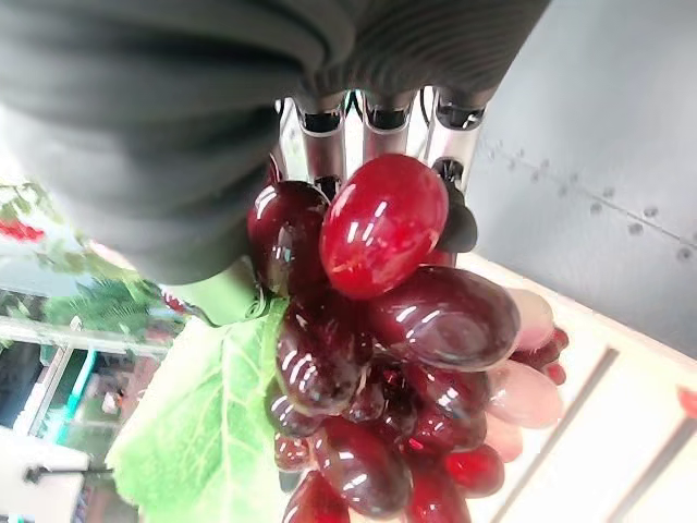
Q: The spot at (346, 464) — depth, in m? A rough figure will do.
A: The depth is 0.09 m.
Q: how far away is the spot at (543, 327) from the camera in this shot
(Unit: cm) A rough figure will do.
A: It's 11 cm away.
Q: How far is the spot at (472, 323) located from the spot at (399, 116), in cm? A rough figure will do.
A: Roughly 8 cm.
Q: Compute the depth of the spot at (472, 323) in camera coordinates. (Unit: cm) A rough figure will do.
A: Roughly 8 cm.
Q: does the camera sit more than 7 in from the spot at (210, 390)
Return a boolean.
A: false
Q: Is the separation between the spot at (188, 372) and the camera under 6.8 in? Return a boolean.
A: true
